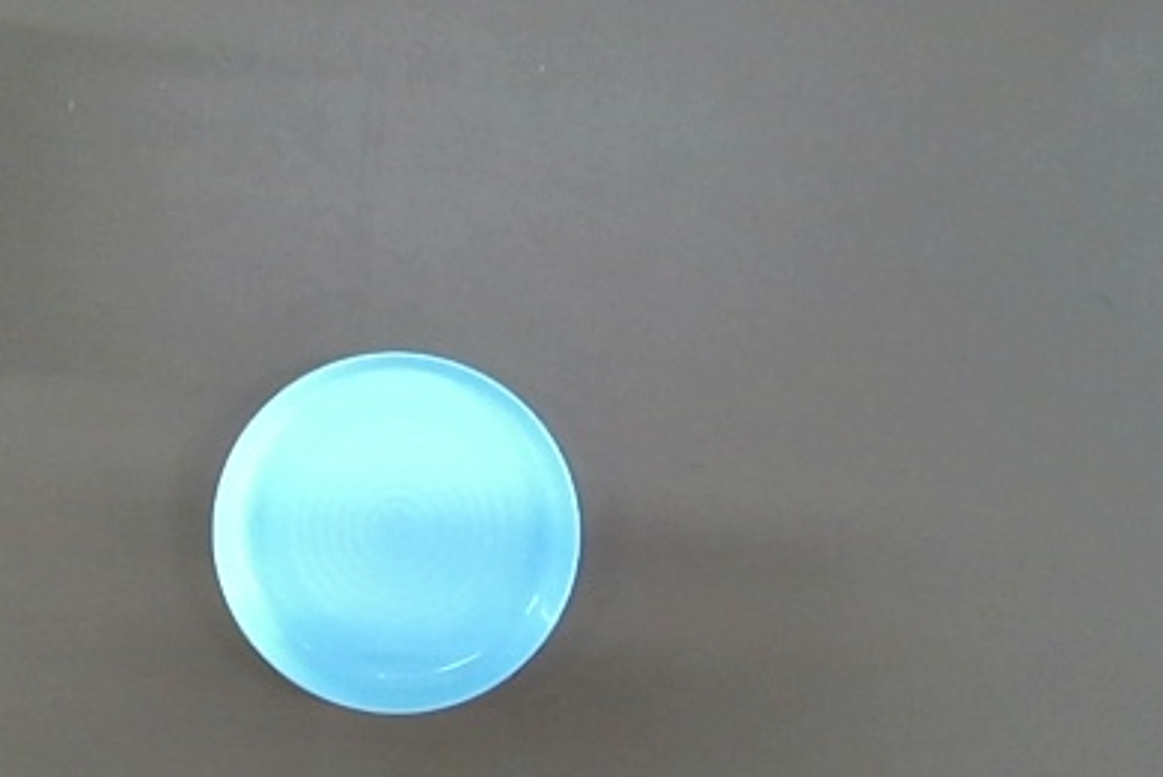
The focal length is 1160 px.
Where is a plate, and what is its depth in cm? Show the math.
Position in the image: (394, 504)
Opposite edges: (212, 532), (578, 532)
Span in pixels = 578 - 212 = 366 px
Actual span ≈ 18.6 cm
Depth = focal length · actual span / span in pixels = 1160 · 18.6 / 366 = 59.0 cm
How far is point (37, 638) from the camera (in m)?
0.612
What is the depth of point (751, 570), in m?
0.593
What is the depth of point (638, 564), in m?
0.595
